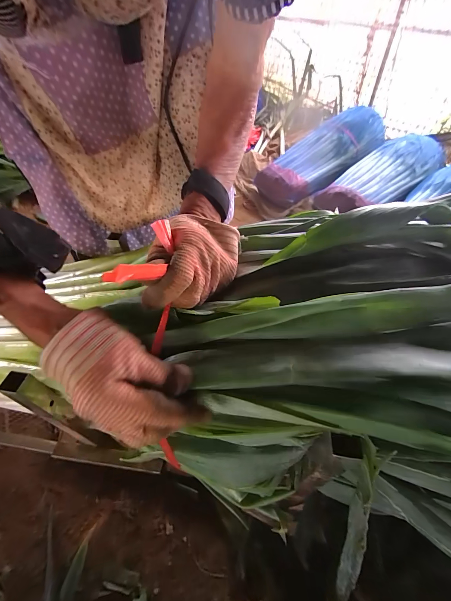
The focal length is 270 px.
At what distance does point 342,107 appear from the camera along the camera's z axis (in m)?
1.597

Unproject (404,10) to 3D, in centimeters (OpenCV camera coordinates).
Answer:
(84.1, -136.5, 125.6)

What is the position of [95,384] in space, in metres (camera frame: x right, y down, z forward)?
(-0.089, 0.058, 0.182)

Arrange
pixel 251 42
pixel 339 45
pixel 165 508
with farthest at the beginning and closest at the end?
1. pixel 339 45
2. pixel 165 508
3. pixel 251 42

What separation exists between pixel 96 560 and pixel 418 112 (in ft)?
7.056

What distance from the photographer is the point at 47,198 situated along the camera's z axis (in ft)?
1.412

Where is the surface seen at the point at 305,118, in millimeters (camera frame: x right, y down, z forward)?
(522, -1183, 1733)

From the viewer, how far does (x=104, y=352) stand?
7.51 inches

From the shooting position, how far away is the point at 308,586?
1.525ft

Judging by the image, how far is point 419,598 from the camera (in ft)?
1.458

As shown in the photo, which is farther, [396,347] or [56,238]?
[56,238]

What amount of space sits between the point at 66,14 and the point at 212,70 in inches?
6.24

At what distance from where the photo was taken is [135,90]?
37.5 centimetres

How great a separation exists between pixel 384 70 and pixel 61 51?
5.754 feet

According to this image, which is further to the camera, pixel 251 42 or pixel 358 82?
pixel 358 82

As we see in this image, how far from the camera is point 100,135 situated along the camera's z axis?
387mm

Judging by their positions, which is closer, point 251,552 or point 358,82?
point 251,552

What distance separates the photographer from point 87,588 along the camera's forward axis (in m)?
0.473

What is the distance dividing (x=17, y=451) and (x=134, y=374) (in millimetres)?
638

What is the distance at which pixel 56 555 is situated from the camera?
0.499 meters

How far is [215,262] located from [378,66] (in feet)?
6.082

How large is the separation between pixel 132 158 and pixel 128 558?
2.399 feet

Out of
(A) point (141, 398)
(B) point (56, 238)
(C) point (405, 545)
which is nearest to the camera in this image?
(A) point (141, 398)
